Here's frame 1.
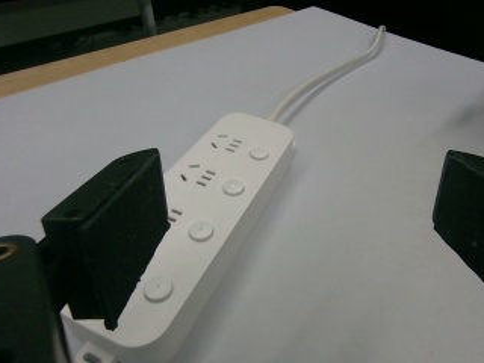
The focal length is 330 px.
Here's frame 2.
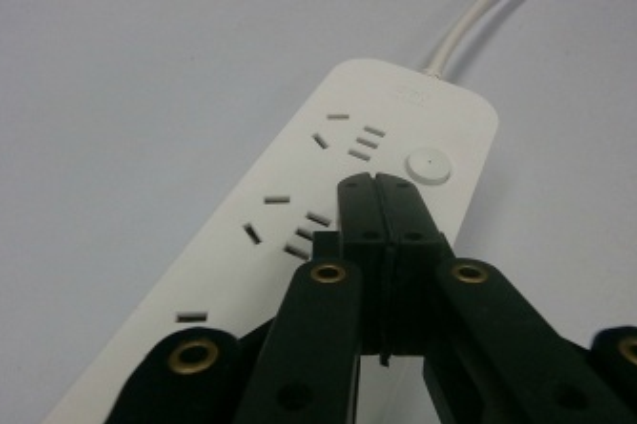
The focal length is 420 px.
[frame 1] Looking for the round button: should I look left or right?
left
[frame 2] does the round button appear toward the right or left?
right
